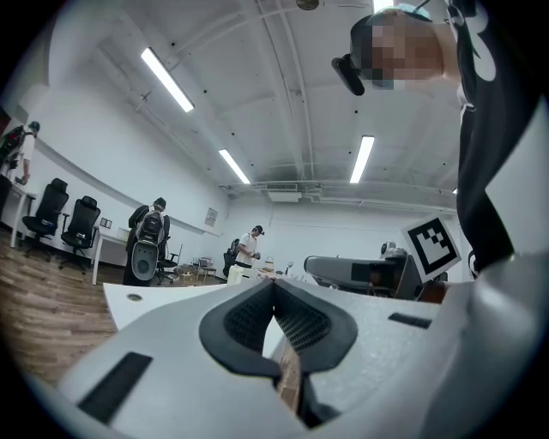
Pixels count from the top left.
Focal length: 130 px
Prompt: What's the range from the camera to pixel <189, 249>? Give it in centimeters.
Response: About 315.1 cm

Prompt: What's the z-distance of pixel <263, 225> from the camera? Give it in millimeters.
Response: About 3957 mm

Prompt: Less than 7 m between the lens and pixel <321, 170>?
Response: Yes

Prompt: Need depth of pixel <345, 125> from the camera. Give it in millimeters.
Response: About 1965 mm

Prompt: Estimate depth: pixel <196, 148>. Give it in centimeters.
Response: About 268.3 cm

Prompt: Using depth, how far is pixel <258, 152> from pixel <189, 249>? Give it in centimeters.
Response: About 317.5 cm

